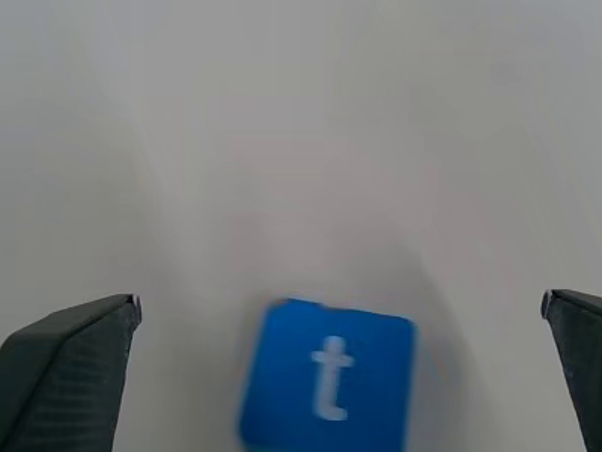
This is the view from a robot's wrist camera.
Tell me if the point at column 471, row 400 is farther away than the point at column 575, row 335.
yes
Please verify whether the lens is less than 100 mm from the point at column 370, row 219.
no
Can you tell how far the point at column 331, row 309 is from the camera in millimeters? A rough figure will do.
136 mm
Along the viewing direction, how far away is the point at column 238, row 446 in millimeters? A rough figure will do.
122 mm
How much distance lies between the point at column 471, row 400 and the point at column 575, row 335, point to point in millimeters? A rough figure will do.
41 mm
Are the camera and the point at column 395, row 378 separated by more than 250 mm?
no
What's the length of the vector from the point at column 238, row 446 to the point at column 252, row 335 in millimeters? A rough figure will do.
26 mm
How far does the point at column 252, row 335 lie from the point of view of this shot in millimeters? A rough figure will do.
139 mm
